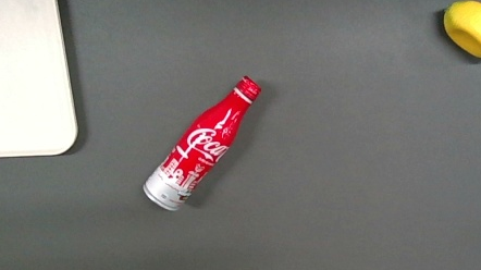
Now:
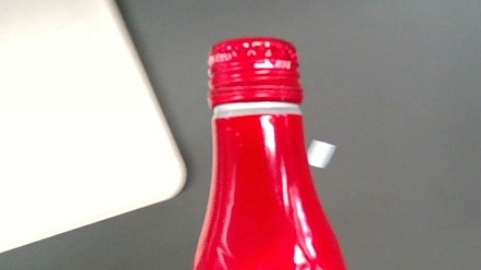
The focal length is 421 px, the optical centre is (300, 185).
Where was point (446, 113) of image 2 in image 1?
[319, 152]
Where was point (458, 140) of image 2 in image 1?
[325, 178]
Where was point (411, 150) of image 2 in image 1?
[283, 175]
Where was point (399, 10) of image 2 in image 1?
[295, 55]
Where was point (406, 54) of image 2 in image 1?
[294, 93]
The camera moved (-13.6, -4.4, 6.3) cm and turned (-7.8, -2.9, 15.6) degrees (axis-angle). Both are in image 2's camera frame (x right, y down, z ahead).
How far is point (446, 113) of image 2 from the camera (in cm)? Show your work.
Match in image 1: (319, 152)
Lens distortion: small
With the camera's turn undone = (319, 152) rotated by (7.8, 2.9, -15.6) degrees = (323, 87)
Disparity in x = 323 − 446 = -123 px
Pixels from centre = 323 − 300 = 23 px
Depth = (focal length × move right − pixels from centre × move ahead) / disparity = (421 × (-13.6) − 23 × 6.3) / (-123) = (-5725.6 − 144.9) / (-123) = -5870.5 / (-123) = 47.7 cm
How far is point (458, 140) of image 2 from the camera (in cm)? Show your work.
Match in image 1: (325, 178)
Lens distortion: small
With the camera's turn undone = (325, 178) rotated by (7.8, 2.9, -15.6) degrees = (336, 111)
Disparity in x = 336 − 458 = -122 px
Pixels from centre = 336 − 300 = 36 px
Depth = (focal length × move right − pixels from centre × move ahead) / disparity = (421 × (-13.6) − 36 × 6.3) / (-122) = (-5725.6 − 226.8) / (-122) = -5952.4 / (-122) = 48.8 cm
